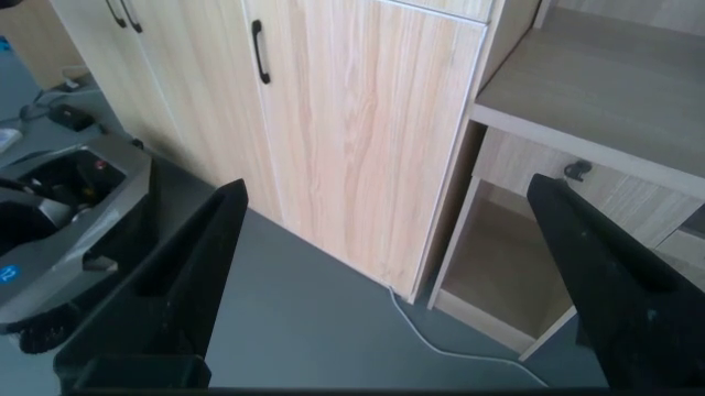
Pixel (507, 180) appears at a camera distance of 58.8cm.
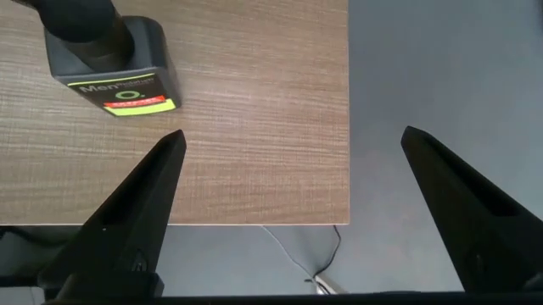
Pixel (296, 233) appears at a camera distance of 104.6cm.
